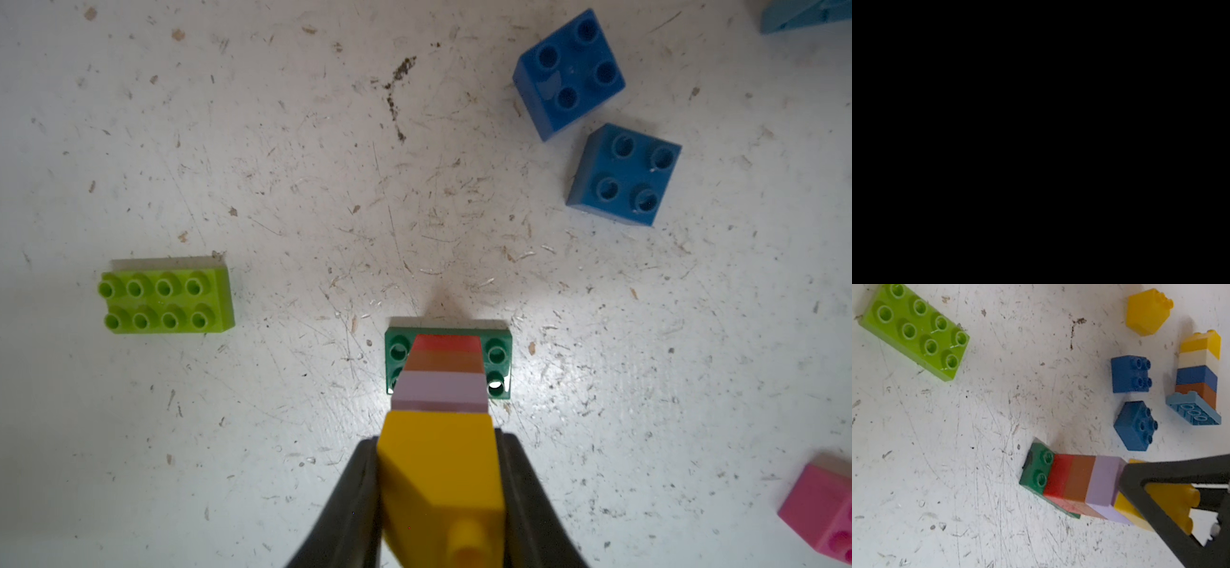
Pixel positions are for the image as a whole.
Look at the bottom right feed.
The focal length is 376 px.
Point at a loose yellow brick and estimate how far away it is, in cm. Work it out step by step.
Position in the image: (1147, 311)
Edges: (1128, 298), (1164, 323)
Span in pixels = √((1164 − 1128)² + (323 − 298)²) = 44 px
Real span ≈ 4.2 cm
Distance = focal length × real span ÷ span in pixels = 376 × 4.2 ÷ 44 = 35.9 cm
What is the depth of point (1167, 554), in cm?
38.4
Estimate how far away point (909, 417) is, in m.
0.23
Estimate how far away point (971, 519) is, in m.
0.24
